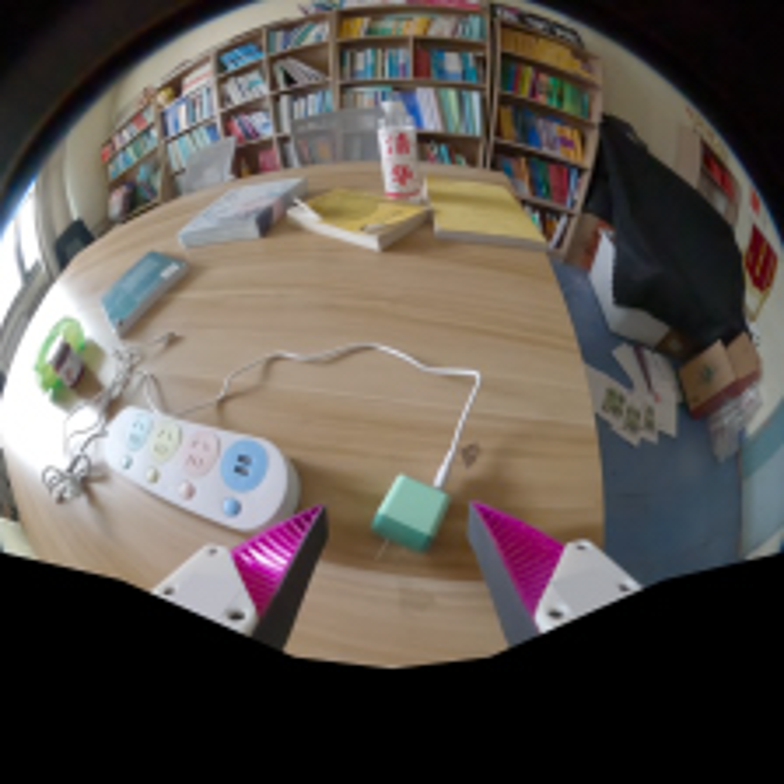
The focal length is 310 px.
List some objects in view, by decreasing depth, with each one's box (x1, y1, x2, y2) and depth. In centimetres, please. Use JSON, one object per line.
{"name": "wooden bookshelf", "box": [332, 4, 490, 168], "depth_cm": 125.4}
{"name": "yellow book", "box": [424, 178, 546, 248], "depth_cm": 44.0}
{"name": "gray book", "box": [178, 178, 308, 248], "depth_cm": 42.6}
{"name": "yellow book", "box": [287, 189, 430, 252], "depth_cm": 42.1}
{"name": "plastic bottle", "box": [378, 98, 424, 200], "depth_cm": 35.2}
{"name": "white power strip", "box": [105, 406, 301, 532], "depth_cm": 19.3}
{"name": "teal box", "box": [371, 476, 448, 550], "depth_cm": 18.5}

